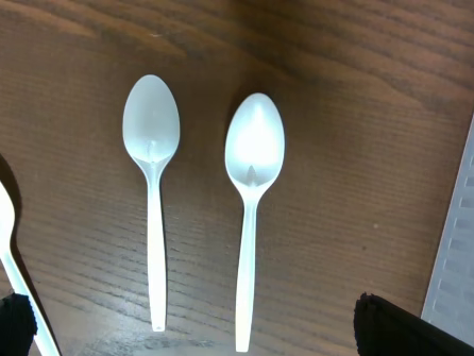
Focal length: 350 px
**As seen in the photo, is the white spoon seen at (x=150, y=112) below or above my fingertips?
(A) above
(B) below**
(A)

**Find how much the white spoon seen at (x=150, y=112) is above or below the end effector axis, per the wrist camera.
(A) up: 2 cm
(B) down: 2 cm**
(A)

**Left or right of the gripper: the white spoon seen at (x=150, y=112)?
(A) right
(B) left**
(B)

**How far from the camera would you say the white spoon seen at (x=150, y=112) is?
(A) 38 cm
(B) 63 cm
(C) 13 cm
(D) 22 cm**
(D)

